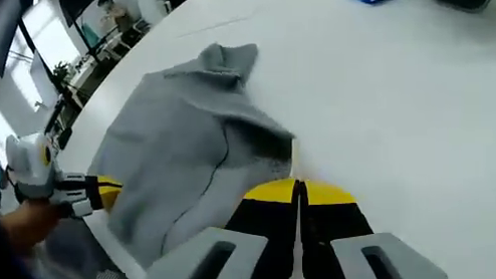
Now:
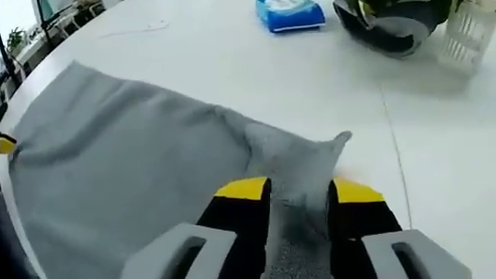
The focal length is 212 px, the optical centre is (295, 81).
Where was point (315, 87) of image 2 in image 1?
[430, 41]
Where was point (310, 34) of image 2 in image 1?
[396, 1]
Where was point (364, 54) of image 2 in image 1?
[451, 12]
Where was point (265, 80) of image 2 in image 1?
[388, 41]
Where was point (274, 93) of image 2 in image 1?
[401, 50]
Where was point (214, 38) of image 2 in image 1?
[314, 16]
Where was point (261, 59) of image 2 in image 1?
[373, 26]
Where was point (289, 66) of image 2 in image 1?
[400, 28]
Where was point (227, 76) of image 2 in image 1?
[351, 43]
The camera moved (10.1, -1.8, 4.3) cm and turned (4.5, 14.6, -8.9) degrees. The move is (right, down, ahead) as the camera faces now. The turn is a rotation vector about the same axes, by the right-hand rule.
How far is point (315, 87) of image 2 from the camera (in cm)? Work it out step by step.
In image 1: (430, 41)
Lens distortion: too large to triangulate
Depth by eye ≈ 25.6 cm
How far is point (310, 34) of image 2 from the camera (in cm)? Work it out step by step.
In image 1: (396, 1)
Lens distortion: too large to triangulate
Depth by eye ≈ 37.4 cm
